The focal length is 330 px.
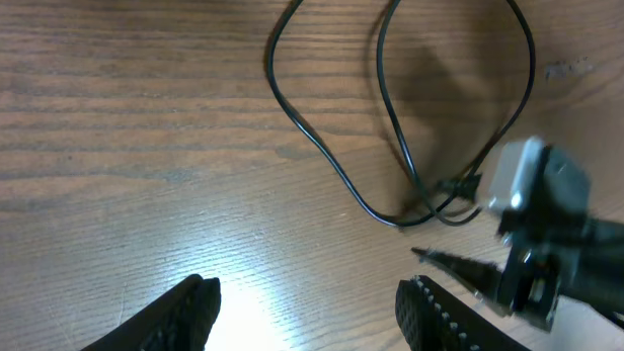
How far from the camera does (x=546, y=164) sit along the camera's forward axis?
0.560ft

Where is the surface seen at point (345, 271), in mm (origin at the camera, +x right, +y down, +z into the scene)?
(29, 84, 286)

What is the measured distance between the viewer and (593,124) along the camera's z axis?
0.396 metres

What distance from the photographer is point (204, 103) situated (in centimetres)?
22.5

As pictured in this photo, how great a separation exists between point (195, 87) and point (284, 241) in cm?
13.1

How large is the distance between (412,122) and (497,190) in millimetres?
128

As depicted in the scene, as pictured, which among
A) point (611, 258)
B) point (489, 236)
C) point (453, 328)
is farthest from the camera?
point (489, 236)

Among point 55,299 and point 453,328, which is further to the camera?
point 55,299

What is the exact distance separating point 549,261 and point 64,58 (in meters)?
0.318

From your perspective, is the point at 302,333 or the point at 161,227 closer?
the point at 161,227

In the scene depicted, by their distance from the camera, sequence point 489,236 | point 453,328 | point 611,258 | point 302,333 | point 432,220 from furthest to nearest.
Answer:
point 489,236 → point 432,220 → point 302,333 → point 611,258 → point 453,328

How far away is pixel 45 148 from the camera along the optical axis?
0.636ft

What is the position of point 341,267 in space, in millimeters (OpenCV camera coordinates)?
(26, 79, 283)

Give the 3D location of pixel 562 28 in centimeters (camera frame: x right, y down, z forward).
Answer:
(27.1, -15.9, 35.6)

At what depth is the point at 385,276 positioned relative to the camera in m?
0.302

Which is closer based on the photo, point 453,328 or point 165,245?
point 453,328

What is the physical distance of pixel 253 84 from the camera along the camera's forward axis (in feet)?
0.776

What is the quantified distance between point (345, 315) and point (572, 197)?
0.640 feet

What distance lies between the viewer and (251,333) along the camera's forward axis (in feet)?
0.848

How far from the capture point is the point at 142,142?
0.700 ft

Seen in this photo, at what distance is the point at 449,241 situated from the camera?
0.328 meters

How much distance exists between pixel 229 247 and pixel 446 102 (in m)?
0.230

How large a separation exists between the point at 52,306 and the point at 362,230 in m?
0.227
